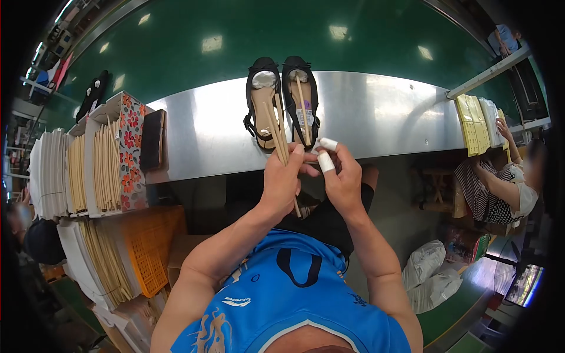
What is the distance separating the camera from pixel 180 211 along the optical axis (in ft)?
3.676

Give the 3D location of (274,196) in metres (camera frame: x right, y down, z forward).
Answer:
(-0.009, 0.038, 0.295)

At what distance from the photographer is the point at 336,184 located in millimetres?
311

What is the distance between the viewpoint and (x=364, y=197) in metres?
0.629

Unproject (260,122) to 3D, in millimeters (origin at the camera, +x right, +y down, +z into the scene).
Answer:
(-45, -112, 387)

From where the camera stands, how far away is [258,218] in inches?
11.73

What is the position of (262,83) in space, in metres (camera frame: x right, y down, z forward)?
(-0.042, -0.214, 0.391)

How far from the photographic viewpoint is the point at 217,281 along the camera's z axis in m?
0.316

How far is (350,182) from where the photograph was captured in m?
0.300

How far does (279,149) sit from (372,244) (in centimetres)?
26.5

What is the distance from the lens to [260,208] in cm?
30.7

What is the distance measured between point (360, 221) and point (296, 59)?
39.9 cm

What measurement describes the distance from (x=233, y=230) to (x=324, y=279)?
21.4 cm

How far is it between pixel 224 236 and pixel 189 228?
1.092 metres

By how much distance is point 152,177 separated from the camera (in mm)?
417

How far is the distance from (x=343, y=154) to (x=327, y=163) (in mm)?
34

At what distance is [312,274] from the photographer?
332 millimetres
